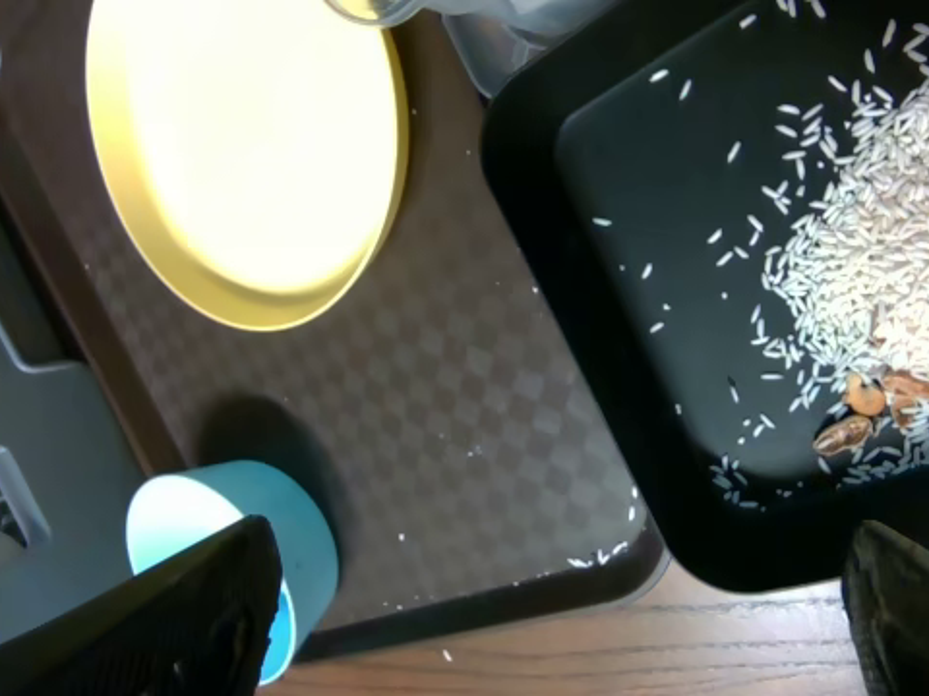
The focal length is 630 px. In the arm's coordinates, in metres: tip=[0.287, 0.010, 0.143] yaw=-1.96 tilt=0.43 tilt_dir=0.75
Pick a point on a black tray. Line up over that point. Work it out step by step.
Black tray: at (600, 147)
Where the gripper would land: (717, 345)
Offset right in the image ≈ -0.046 m
Offset up in the image ≈ 0.071 m
Image right, in the arm's axes = (cos(yaw), sin(yaw)) = (cos(-1.96), sin(-1.96)) = (-0.379, -0.925)
Image up, in the arm's axes = (-sin(yaw), cos(yaw)) = (0.925, -0.379)
Move = offset right * image right + offset up * image up = -0.046 * (-0.379, -0.925) + 0.071 * (0.925, -0.379) = (0.083, 0.016) m
Target = tip + move = (0.287, 0.010) + (0.083, 0.016) = (0.370, 0.026) m
Length of the move = sqrt(0.083^2 + 0.016^2) = 0.085 m
Lined up before the move (within 0.02 m)? 0.085 >= 0.02, so no
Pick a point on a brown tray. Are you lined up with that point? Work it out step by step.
Brown tray: at (415, 403)
Where the gripper would land: (717, 345)
Offset right in the image ≈ -0.136 m
Offset up in the image ≈ -0.043 m
Image right, in the arm's axes = (cos(yaw), sin(yaw)) = (cos(-1.96), sin(-1.96)) = (-0.379, -0.925)
Image up, in the arm's axes = (-sin(yaw), cos(yaw)) = (0.925, -0.379)
Move = offset right * image right + offset up * image up = -0.136 * (-0.379, -0.925) + (-0.043) * (0.925, -0.379) = (0.012, 0.142) m
Target = tip + move = (0.287, 0.010) + (0.012, 0.142) = (0.299, 0.152) m
Length of the move = sqrt(0.012^2 + 0.142^2) = 0.143 m
Lined up (within 0.02 m)? 0.143 >= 0.02, so no
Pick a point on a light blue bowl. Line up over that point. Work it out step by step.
Light blue bowl: at (186, 503)
Where the gripper would land: (717, 345)
Offset right in the image ≈ -0.250 m
Offset up in the image ≈ -0.102 m
Image right, in the arm's axes = (cos(yaw), sin(yaw)) = (cos(-1.96), sin(-1.96)) = (-0.379, -0.925)
Image up, in the arm's axes = (-sin(yaw), cos(yaw)) = (0.925, -0.379)
Move = offset right * image right + offset up * image up = -0.250 * (-0.379, -0.925) + (-0.102) * (0.925, -0.379) = (0.000, 0.270) m
Target = tip + move = (0.287, 0.010) + (0.000, 0.270) = (0.287, 0.280) m
Length of the move = sqrt(0.000^2 + 0.270^2) = 0.270 m
Lined up before the move (within 0.02 m)? 0.270 >= 0.02, so no
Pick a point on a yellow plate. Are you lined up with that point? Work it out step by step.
Yellow plate: at (246, 87)
Where the gripper would land: (717, 345)
Offset right in the image ≈ -0.219 m
Offset up in the image ≈ 0.099 m
Image right, in the arm's axes = (cos(yaw), sin(yaw)) = (cos(-1.96), sin(-1.96)) = (-0.379, -0.925)
Image up, in the arm's axes = (-sin(yaw), cos(yaw)) = (0.925, -0.379)
Move = offset right * image right + offset up * image up = -0.219 * (-0.379, -0.925) + 0.099 * (0.925, -0.379) = (0.175, 0.165) m
Target = tip + move = (0.287, 0.010) + (0.175, 0.165) = (0.462, 0.175) m
Length of the move = sqrt(0.175^2 + 0.165^2) = 0.241 m
Lined up (within 0.02 m)? 0.241 >= 0.02, so no
